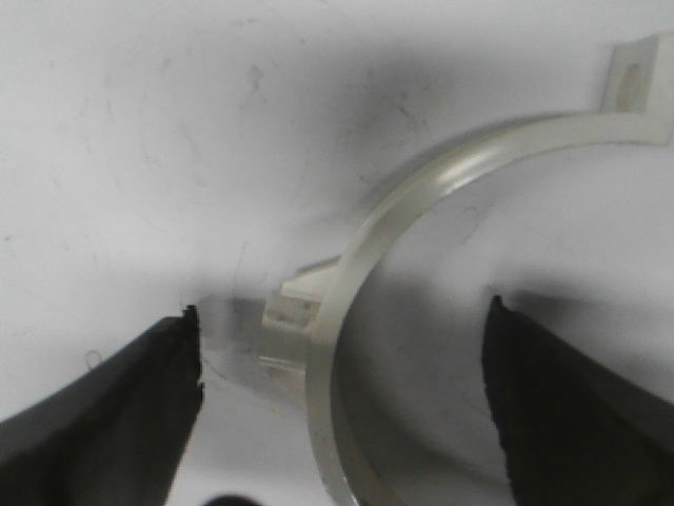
The estimated depth of the surface at (419, 241) from the camera is 12.7cm.
Looking through the camera, the surface at (234, 356) is about 13.6cm away.
The surface at (12, 284) lies at roughly 13.7cm from the camera.
From the viewpoint of this photo, the surface at (6, 119) is 13.0cm away.
The real-world distance between the surface at (419, 241) and the surface at (12, 284) is approximately 10.7cm.
